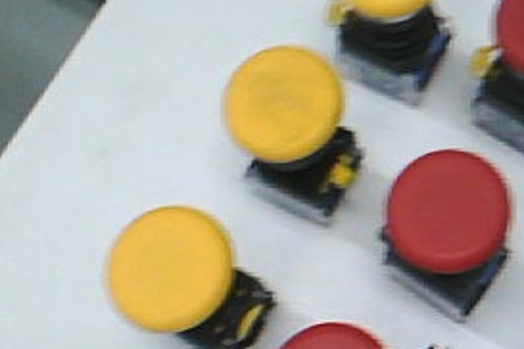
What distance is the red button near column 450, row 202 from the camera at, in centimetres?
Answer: 27.8cm
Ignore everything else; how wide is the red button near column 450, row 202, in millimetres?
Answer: 36mm
